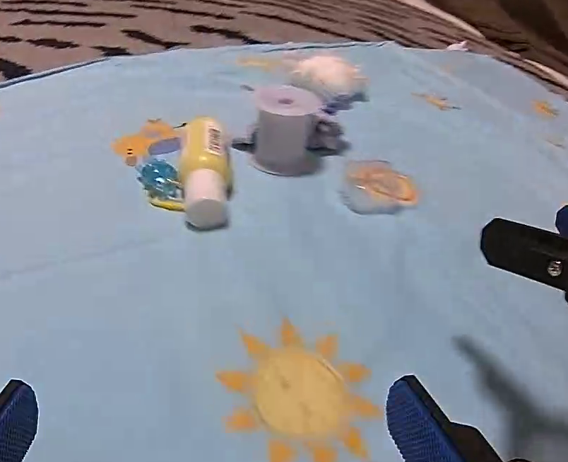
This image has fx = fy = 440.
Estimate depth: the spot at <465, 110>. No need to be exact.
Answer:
about 42 cm
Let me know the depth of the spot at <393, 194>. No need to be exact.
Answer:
about 28 cm
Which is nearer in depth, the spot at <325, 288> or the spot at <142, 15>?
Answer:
the spot at <325, 288>
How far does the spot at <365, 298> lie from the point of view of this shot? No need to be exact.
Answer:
about 21 cm
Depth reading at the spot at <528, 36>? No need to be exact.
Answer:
about 97 cm
